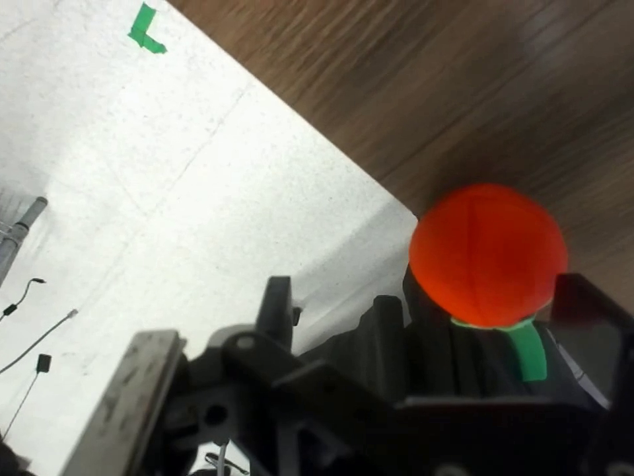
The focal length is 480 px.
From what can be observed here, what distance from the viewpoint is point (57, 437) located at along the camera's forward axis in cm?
203.6

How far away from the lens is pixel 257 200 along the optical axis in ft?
3.68

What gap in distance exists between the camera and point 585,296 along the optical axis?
132 millimetres

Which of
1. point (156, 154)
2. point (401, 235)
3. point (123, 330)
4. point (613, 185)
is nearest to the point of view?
point (613, 185)

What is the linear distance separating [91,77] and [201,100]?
205mm

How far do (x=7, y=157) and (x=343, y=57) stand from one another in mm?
1149

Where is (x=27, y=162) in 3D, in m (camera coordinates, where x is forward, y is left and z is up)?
(1.087, 0.625, 0.162)

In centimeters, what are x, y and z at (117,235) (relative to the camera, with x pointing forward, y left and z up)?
(122.1, 48.9, 0.6)

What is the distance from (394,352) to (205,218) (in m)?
0.55

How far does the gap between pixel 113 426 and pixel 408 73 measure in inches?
5.06

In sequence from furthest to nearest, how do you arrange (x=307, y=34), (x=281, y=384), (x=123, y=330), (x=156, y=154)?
(x=123, y=330), (x=156, y=154), (x=307, y=34), (x=281, y=384)

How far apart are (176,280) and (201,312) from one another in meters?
0.14

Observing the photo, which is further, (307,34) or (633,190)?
(633,190)

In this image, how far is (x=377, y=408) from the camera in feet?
0.28

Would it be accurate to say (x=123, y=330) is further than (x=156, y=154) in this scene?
Yes

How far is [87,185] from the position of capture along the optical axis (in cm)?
111.8

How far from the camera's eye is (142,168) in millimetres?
1076

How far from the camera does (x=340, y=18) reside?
0.15 metres

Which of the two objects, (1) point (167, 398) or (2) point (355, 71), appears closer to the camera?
(1) point (167, 398)

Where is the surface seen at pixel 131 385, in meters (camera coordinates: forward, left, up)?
(0.099, 0.037, -0.029)

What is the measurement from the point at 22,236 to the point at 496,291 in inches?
45.46

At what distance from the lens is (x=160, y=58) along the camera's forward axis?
901 mm

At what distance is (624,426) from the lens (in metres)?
0.08
